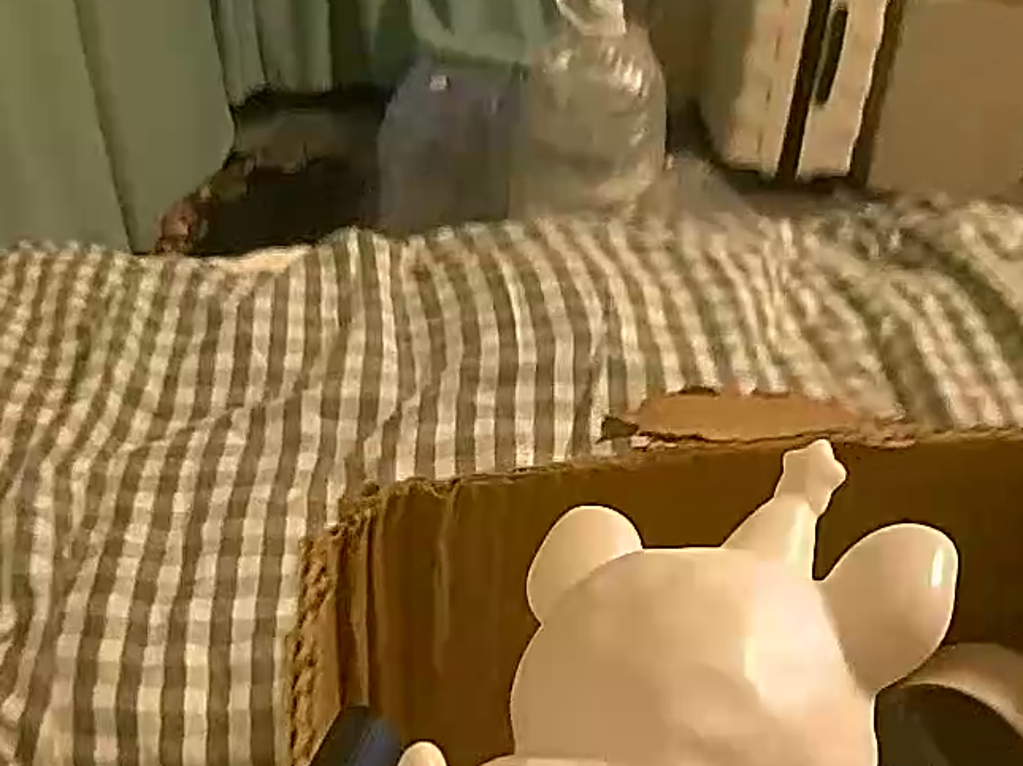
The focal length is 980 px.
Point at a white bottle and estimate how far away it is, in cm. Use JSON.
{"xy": [587, 135], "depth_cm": 155.9}
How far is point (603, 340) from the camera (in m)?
0.48
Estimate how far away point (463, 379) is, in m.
0.46
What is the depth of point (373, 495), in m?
0.24
